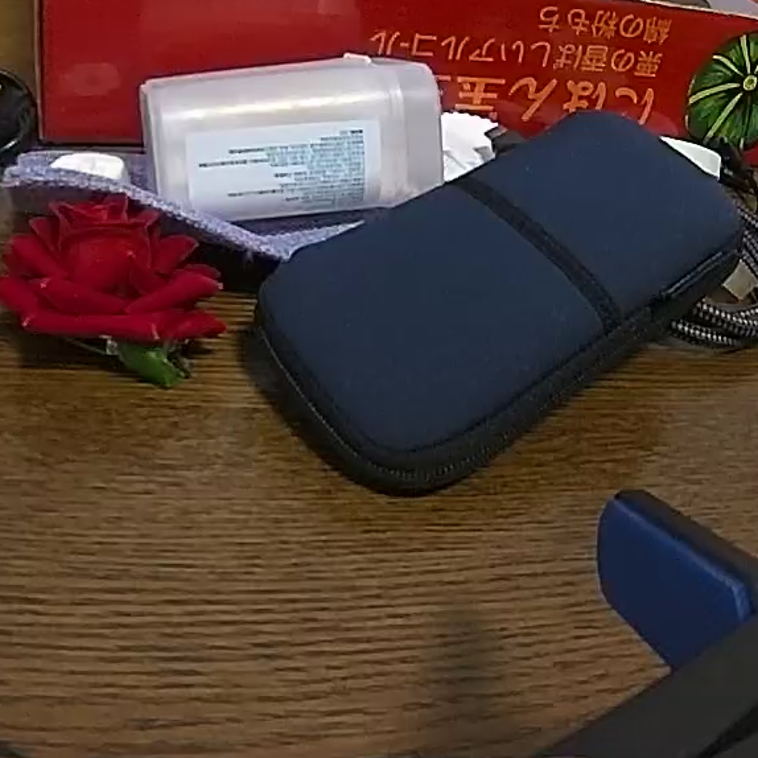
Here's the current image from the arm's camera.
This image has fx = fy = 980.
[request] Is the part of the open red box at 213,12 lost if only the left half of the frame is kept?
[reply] no
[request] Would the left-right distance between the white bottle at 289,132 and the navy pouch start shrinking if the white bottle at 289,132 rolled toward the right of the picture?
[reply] yes
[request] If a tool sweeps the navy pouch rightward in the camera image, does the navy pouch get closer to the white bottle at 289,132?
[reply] no
